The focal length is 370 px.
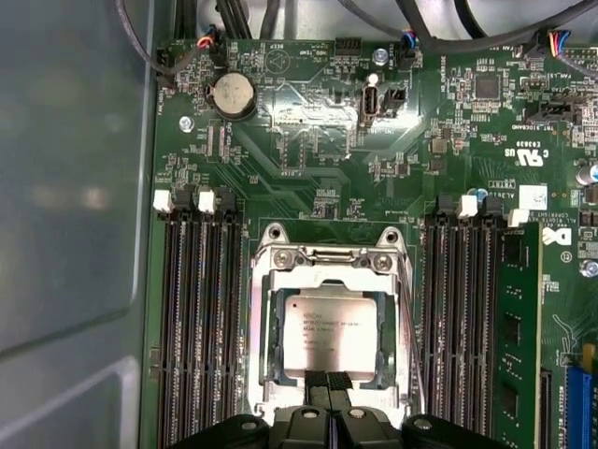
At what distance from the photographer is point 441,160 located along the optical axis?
0.177 m

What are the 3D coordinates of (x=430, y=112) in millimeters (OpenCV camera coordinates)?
(64, -57, 178)

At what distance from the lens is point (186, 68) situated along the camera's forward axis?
0.605 feet

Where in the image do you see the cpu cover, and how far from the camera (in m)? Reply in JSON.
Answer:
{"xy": [327, 269], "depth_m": 0.171}

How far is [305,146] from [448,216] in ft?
0.245

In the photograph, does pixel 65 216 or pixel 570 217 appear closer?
pixel 65 216

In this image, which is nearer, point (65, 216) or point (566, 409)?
point (65, 216)

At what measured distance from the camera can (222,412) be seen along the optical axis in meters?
0.177

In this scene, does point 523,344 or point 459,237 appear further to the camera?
point 459,237

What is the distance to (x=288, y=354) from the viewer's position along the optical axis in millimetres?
169

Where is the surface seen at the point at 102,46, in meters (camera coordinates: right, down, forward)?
(-0.077, -0.072, 0.143)

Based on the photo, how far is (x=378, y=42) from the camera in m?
0.181

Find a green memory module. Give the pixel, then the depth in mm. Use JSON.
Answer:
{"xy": [519, 328], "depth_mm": 151}

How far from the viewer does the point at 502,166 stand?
0.576 feet

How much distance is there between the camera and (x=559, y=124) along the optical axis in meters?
0.175

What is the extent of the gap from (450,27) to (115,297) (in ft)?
0.693

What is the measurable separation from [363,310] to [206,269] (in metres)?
0.076

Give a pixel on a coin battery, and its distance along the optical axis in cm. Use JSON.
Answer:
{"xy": [232, 94], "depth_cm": 17.7}

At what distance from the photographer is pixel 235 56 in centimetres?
18.4

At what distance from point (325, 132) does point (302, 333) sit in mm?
96
